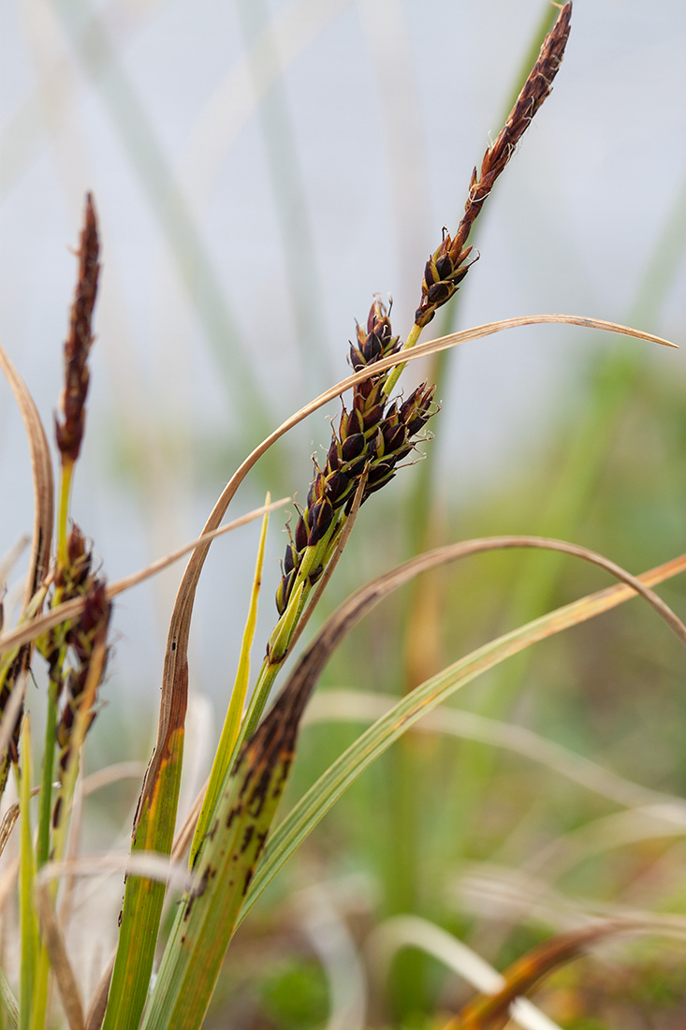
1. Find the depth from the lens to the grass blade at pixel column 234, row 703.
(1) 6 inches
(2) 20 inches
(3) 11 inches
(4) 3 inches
(4) 3 inches
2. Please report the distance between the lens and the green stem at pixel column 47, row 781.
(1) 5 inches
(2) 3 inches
(2) 3 inches
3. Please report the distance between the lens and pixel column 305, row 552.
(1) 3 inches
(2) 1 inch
(1) 3 inches
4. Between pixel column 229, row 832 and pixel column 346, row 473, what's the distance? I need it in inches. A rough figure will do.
1 inch
